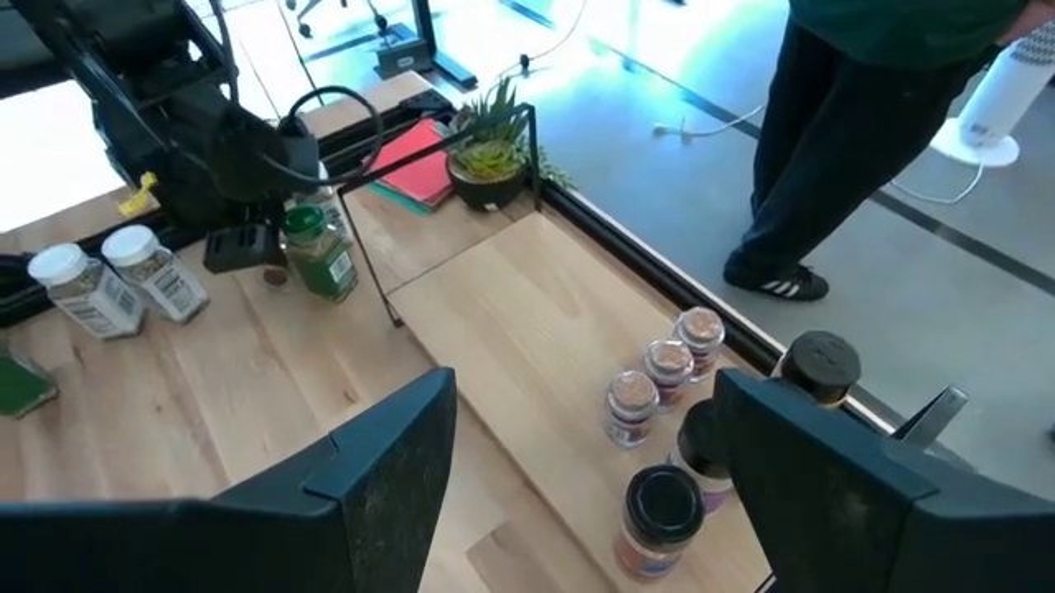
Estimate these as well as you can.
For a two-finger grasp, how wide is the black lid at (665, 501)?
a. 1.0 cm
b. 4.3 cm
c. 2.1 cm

b.

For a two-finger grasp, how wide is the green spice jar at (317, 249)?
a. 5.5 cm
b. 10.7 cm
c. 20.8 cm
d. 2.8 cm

a.

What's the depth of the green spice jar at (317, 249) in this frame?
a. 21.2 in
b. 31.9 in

a.

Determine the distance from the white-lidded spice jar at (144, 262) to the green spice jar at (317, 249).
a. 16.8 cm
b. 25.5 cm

a.

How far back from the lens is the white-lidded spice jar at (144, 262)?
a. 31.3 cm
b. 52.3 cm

b.

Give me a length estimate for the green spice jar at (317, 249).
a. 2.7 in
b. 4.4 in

b.

